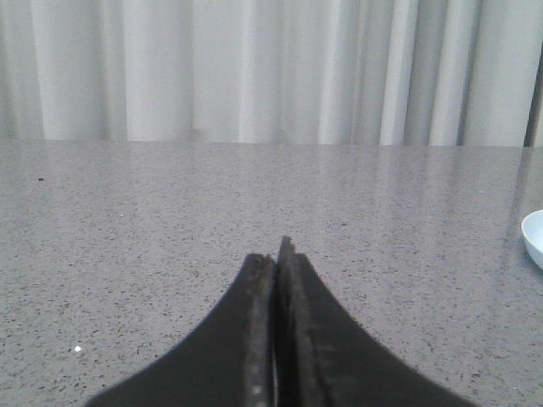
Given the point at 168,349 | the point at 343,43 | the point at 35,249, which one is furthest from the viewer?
the point at 343,43

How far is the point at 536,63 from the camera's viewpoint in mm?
727

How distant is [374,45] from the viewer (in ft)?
2.36

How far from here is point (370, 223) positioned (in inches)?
17.31

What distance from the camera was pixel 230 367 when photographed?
69 millimetres

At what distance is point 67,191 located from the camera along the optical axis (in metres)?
0.51

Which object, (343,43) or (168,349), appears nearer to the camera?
(168,349)

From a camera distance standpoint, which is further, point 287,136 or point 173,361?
point 287,136

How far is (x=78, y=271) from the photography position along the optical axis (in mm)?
346

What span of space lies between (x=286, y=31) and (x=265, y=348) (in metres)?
0.70

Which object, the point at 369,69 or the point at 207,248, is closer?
the point at 207,248

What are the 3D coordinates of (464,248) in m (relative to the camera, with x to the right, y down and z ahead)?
(0.165, 0.038, 0.394)

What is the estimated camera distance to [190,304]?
1.008 feet

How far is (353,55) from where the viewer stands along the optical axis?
2.343ft

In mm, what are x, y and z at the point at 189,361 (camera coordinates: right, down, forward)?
(-12, 24, 71)

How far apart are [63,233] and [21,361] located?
173mm

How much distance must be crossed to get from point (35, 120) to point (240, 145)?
0.33 m

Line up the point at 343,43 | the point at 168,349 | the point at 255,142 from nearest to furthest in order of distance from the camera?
the point at 168,349 < the point at 343,43 < the point at 255,142

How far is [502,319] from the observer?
0.30m

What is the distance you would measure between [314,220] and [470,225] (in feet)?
0.49

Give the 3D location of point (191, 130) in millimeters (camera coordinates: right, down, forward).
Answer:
(-133, -121, 763)

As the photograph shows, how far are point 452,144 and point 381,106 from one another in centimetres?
14.1

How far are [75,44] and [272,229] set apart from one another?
48.7 centimetres
